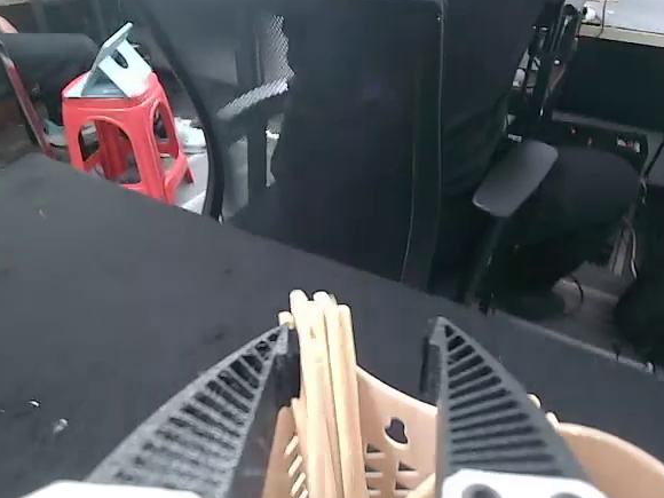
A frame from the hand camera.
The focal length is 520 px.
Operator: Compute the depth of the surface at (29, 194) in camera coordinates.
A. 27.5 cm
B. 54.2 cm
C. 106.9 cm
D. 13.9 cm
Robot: B. 54.2 cm
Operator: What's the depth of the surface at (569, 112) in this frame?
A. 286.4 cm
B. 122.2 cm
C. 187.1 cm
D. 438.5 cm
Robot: B. 122.2 cm
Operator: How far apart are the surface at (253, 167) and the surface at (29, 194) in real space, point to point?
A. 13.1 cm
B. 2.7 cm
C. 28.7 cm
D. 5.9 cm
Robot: C. 28.7 cm
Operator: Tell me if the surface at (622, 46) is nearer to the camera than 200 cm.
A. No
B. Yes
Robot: B. Yes
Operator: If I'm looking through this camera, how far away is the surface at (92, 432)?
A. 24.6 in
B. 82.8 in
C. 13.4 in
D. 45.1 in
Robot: C. 13.4 in
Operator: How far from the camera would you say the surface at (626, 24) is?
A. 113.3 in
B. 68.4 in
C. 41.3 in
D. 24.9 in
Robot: C. 41.3 in
